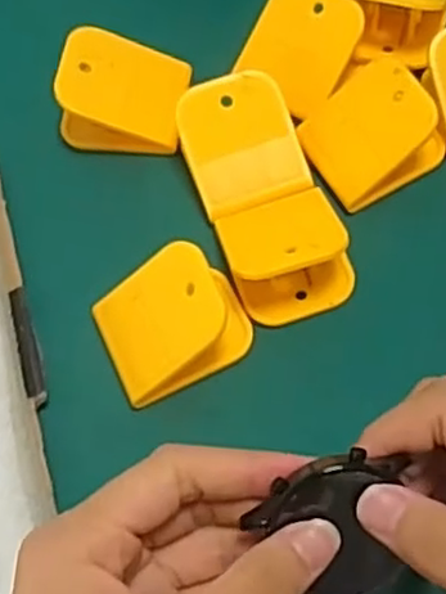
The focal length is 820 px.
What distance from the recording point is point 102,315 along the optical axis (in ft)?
1.129

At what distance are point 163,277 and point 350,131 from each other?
105 mm

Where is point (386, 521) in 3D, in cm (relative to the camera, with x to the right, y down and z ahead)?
(4.5, 6.2, 21.8)

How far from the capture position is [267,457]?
0.237 m

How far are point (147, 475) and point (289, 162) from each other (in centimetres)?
17.8

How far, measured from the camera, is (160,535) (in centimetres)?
24.4

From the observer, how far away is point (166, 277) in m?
0.329

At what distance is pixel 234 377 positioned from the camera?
1.790 ft

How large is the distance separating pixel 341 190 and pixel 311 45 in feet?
0.232

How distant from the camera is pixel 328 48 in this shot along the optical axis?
37.9 centimetres

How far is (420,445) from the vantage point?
231 millimetres

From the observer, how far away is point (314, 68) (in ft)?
1.247

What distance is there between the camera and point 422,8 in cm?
38.6

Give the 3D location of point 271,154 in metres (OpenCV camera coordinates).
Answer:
(0.022, -0.060, 0.363)

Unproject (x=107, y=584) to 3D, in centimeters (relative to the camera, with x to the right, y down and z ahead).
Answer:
(-3.0, 7.6, 21.5)

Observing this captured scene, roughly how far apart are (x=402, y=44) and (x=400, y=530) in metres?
0.256
